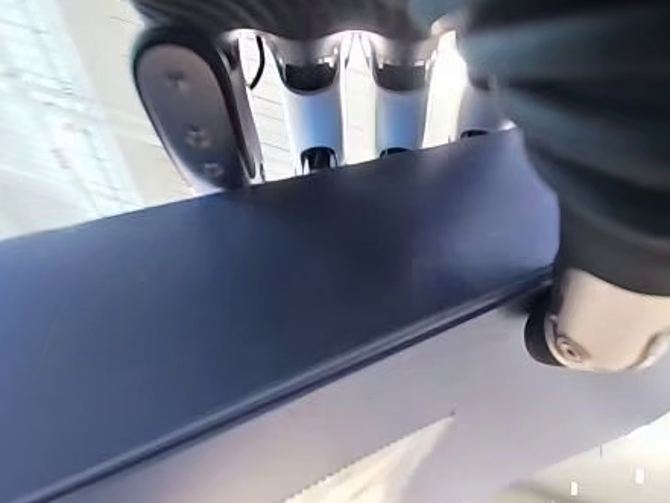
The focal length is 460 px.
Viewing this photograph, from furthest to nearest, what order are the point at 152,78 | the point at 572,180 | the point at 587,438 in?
the point at 587,438
the point at 152,78
the point at 572,180

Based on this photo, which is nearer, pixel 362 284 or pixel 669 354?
pixel 362 284

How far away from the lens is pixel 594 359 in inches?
3.40

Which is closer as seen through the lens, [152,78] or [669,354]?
[152,78]

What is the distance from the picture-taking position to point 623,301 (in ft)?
0.24

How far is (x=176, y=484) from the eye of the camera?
0.299 feet

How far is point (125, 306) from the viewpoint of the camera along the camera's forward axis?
0.321ft

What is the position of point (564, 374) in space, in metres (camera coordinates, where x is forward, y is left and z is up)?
(0.123, -0.065, -0.035)

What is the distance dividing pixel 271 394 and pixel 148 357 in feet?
0.08

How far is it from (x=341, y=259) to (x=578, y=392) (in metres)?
0.10

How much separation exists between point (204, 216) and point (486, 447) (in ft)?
0.37

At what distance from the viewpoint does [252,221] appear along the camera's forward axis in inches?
4.12

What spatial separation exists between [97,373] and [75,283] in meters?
0.03

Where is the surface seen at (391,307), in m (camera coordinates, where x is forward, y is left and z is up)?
(0.090, -0.011, -0.011)

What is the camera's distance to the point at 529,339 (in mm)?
100

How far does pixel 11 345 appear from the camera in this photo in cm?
9.6

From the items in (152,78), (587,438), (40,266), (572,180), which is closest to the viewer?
(572,180)

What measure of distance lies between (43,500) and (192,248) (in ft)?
0.17

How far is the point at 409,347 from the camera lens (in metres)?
0.09

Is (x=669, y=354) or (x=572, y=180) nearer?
(x=572, y=180)

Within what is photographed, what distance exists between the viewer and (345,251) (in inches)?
3.80

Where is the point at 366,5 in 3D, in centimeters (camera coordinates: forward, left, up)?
(8.0, -0.6, 4.2)

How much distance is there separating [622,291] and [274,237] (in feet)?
0.22
